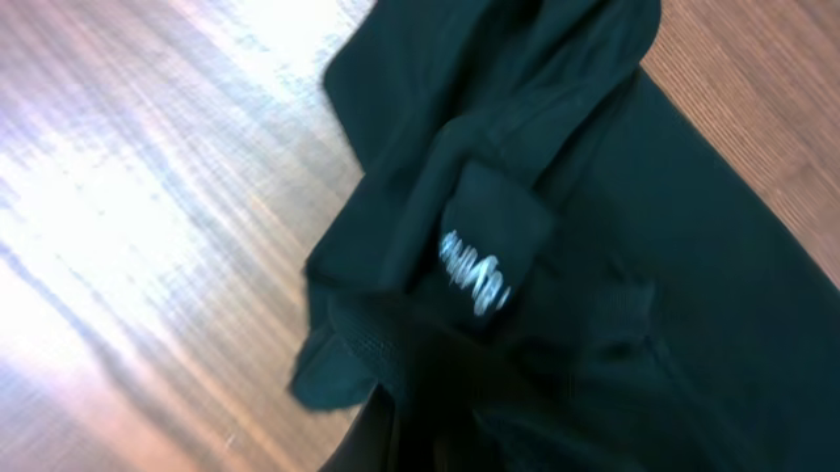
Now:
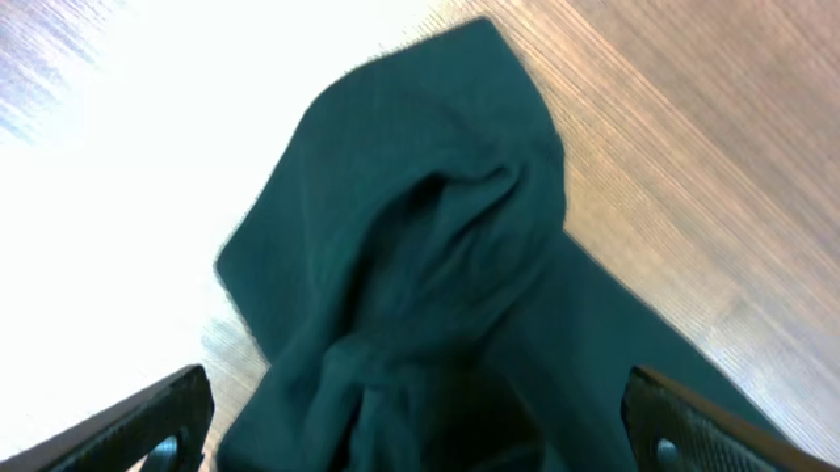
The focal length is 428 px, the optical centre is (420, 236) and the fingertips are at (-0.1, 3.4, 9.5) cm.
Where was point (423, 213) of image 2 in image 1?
[520, 29]
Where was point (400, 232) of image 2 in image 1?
[498, 47]
